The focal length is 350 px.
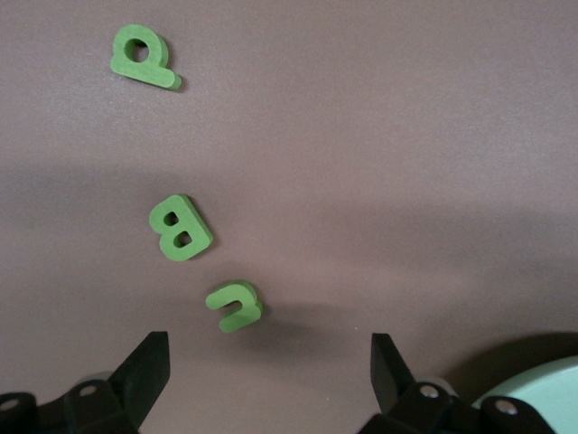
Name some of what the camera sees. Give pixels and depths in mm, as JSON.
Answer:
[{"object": "small green letter", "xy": [249, 308], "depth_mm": 181}]

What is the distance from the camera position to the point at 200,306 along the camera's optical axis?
7.54 inches

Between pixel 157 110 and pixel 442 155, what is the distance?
14.3 centimetres

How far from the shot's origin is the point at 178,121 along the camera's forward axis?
0.176 meters

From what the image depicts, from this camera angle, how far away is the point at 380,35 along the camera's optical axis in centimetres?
16.4

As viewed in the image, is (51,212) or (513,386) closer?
(513,386)

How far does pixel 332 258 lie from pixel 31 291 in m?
0.170

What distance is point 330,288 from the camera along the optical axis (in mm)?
186

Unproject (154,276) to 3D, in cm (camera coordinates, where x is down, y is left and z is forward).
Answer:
(3.0, 7.5, 19.0)

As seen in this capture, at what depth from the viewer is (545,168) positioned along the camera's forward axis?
0.170 metres

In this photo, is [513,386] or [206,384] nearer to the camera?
[513,386]

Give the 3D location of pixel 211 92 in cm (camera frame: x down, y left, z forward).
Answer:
(-6.3, 4.0, 17.2)

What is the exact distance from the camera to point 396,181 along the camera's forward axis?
175 mm

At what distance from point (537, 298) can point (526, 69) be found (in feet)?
0.375

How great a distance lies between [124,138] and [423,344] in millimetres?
191

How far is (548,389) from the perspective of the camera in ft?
0.591

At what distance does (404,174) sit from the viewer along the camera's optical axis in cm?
17.4
